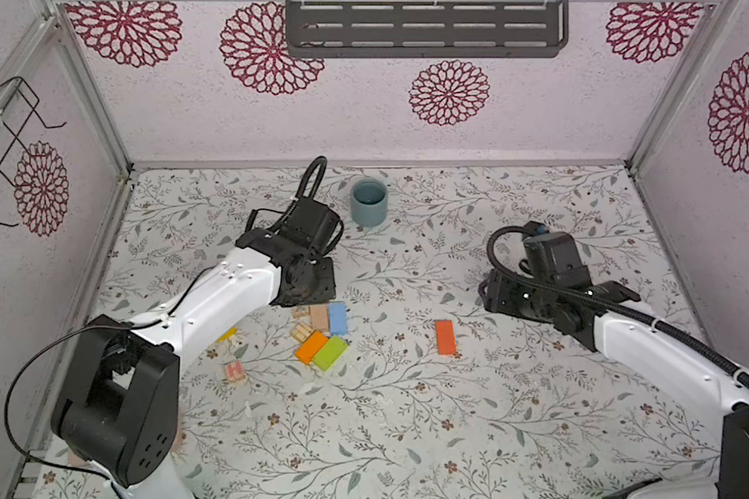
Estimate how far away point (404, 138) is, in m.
1.246
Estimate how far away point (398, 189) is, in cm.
119.7
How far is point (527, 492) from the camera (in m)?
0.808
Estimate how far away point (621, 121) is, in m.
1.199
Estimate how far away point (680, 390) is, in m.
0.517
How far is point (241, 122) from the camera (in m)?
1.193
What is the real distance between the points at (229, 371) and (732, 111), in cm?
100.6
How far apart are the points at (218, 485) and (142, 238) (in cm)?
52.2
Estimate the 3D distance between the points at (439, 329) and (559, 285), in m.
0.323
